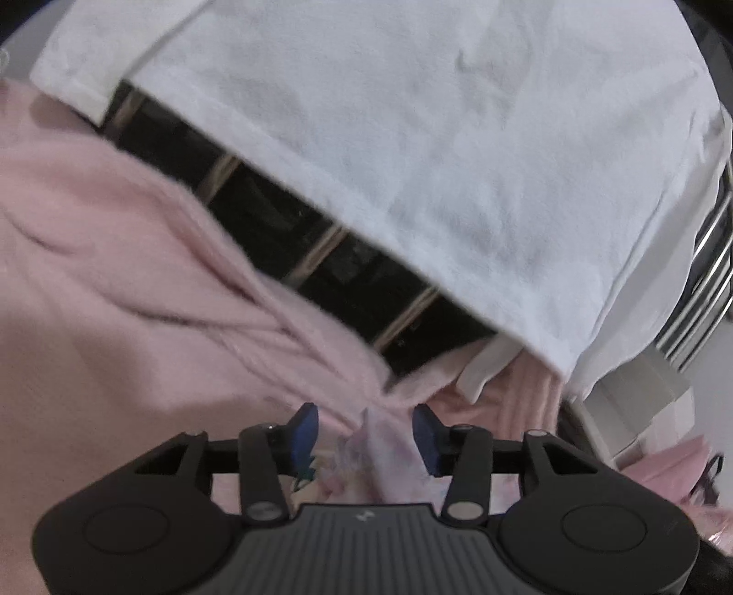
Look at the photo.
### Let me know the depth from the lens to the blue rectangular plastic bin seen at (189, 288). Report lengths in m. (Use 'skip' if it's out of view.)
skip

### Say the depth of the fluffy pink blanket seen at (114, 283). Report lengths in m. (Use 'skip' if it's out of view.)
Around 0.167 m.

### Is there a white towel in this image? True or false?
True.

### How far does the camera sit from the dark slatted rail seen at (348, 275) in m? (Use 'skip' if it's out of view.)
Around 0.371 m.

